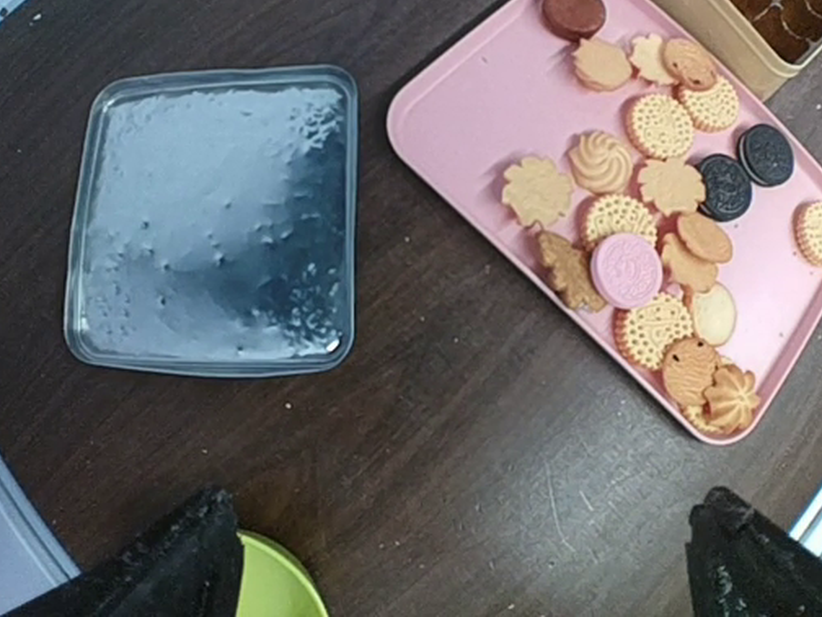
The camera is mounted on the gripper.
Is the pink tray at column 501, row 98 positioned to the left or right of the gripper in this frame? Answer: right
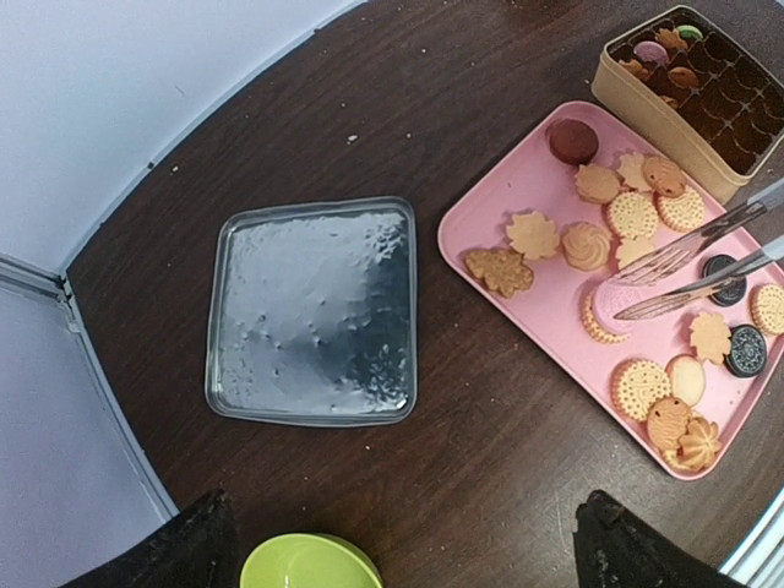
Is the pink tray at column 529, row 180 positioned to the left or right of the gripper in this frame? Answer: right
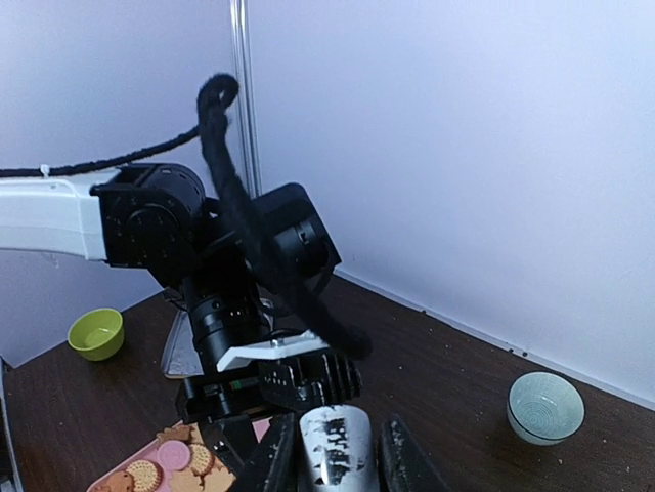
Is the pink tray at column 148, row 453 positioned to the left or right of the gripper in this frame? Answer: left
